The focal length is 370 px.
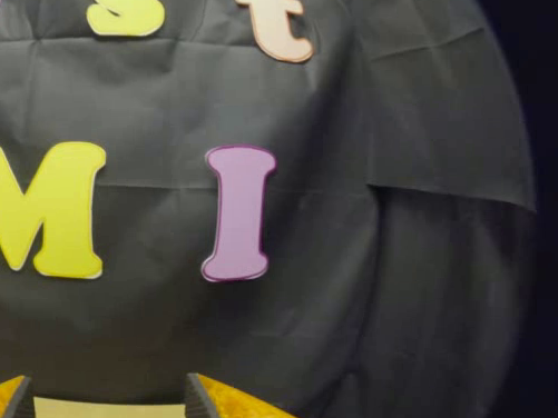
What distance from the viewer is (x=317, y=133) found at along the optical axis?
2.805 ft

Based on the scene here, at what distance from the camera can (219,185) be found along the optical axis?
70.7 cm

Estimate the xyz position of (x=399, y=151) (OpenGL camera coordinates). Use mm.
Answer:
(340, 166, -894)

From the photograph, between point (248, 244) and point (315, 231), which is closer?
point (248, 244)

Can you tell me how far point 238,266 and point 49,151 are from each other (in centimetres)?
48.0

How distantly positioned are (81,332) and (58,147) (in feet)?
1.491

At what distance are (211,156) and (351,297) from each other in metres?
0.543

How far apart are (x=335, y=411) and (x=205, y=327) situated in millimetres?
575

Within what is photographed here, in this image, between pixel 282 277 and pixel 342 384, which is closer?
pixel 282 277

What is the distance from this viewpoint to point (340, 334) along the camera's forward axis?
89.5 cm

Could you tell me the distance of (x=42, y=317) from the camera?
561mm

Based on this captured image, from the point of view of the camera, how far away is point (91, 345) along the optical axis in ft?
1.988

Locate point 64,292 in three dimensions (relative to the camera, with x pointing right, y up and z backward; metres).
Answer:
(-0.419, -0.198, -0.582)

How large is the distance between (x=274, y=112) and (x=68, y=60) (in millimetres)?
489

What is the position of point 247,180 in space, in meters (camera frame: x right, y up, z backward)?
(-0.064, 0.066, -0.731)

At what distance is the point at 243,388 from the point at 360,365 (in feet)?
1.167

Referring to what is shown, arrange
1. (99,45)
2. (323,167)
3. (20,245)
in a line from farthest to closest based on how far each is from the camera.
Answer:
(323,167) > (99,45) > (20,245)

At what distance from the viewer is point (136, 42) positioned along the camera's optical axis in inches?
26.69

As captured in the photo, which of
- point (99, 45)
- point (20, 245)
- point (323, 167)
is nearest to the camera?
point (20, 245)

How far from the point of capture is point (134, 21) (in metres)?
0.680

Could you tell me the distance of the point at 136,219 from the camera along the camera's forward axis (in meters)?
0.640

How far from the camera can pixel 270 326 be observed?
794 millimetres
